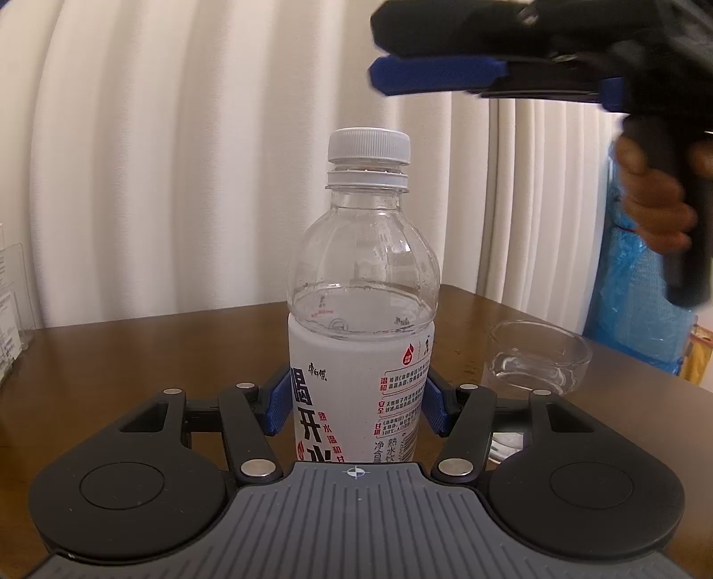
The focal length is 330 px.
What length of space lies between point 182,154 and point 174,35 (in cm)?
19.3

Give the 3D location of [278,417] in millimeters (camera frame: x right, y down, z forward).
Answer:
(-26, 42, 111)

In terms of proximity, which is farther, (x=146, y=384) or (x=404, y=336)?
(x=146, y=384)

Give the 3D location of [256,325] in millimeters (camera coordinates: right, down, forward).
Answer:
(-126, 37, 422)

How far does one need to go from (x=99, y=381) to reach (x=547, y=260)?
41.49 inches

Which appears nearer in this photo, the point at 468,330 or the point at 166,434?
the point at 166,434

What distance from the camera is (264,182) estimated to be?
0.478m

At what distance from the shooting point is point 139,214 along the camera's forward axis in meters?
0.385

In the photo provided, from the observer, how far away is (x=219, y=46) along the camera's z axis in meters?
0.362

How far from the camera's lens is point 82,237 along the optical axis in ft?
1.141

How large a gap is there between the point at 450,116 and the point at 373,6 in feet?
0.905

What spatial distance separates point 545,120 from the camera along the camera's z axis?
73.5cm

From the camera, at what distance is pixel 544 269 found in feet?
2.918

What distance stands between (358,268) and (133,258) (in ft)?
1.374

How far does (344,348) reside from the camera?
0.362 ft

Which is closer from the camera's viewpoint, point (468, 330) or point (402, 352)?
point (402, 352)

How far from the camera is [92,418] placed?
20.0 cm

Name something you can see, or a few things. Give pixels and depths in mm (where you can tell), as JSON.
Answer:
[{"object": "cap", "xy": [369, 144], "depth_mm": 105}, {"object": "bottle", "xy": [361, 312], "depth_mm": 109}, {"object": "glass bowl", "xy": [539, 356]}]
